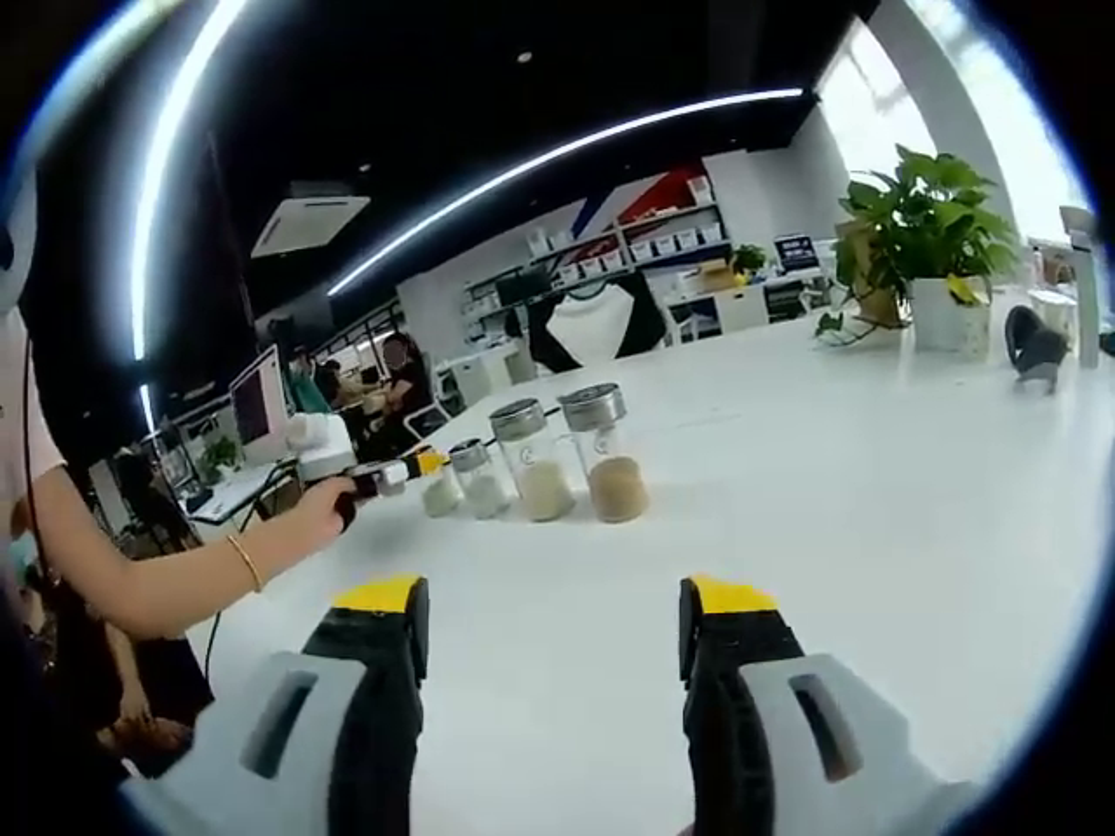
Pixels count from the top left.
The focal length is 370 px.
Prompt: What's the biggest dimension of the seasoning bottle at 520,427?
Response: 12.8 centimeters

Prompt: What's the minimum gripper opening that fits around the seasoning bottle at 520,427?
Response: 4.6 centimeters

